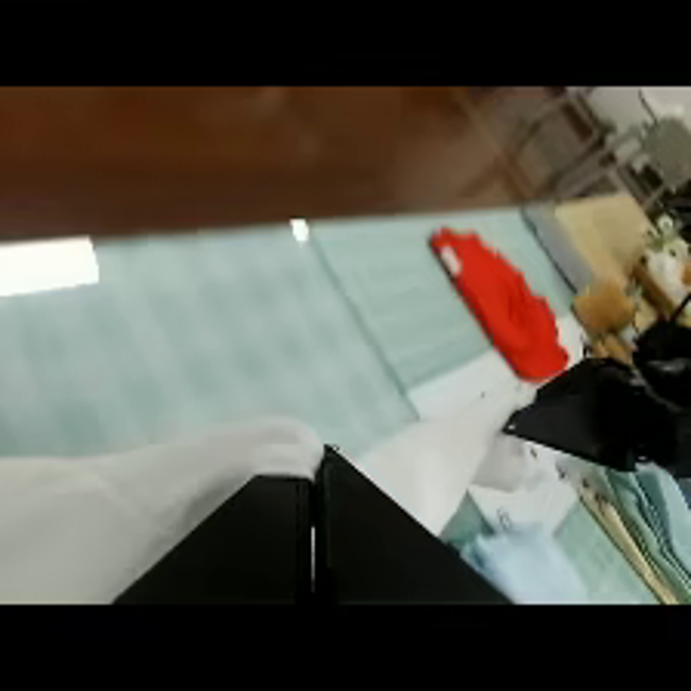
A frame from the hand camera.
Q1. Identify whichever of point <109, 402> and point <442, 371> lies farther from the camera.
A1. Point <442, 371>

Q2. What depth does the camera see point <458, 387> at in inches?
A2. 42.1 inches

Q3. Find the distance between point <553, 522> and the camera. In inches, please.
A3. 40.6 inches

Q4. Estimate the camera's range to point <451, 535>. In inches, please.
A4. 33.9 inches

Q5. Which of these is closer to the viewer: point <229, 316> or point <35, 310>?
A5. Point <35, 310>

Q6. Say how far point <109, 402> is from point <451, 535>. In inches, please.
A6. 17.1 inches

